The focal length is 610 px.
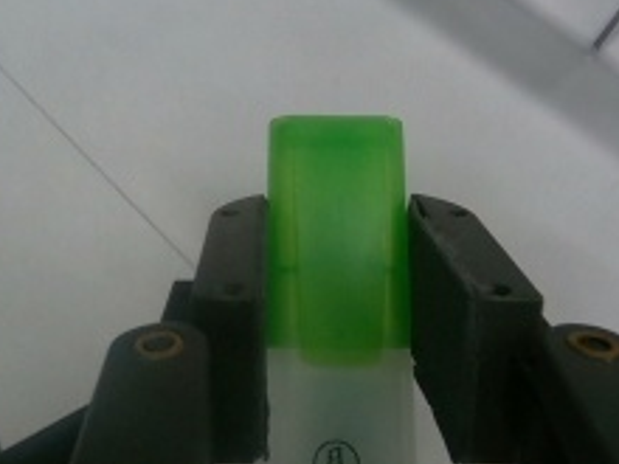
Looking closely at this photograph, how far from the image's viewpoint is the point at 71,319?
14.2cm

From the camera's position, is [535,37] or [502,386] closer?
[502,386]

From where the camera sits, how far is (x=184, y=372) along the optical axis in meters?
0.065

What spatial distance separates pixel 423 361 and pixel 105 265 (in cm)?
8.8

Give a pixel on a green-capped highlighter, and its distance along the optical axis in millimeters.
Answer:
(336, 299), 91 millimeters

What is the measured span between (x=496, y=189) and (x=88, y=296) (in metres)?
0.103

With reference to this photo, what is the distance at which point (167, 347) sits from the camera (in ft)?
0.235

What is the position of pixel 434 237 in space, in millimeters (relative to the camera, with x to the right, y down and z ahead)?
(17, 1, 87)

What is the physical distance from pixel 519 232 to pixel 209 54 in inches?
3.66

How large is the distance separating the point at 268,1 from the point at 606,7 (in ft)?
0.307

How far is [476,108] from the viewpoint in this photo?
16.1cm

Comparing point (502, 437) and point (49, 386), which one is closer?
point (502, 437)

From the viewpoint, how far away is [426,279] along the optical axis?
88 mm

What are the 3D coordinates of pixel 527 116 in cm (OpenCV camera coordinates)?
(5.6, -3.0, 16.0)

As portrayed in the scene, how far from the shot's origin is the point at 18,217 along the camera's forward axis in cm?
15.0

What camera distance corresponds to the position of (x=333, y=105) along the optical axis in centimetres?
16.0

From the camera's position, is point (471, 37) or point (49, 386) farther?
point (471, 37)

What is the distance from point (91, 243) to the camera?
14.8 cm
